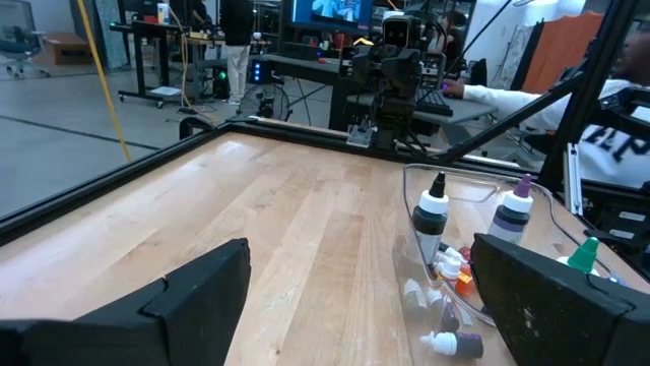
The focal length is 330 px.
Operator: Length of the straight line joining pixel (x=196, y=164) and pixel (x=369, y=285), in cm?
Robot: roughly 38.4 centimetres
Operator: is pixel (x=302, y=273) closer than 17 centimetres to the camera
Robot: no
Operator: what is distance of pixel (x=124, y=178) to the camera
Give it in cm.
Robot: Looks like 48.7 centimetres.
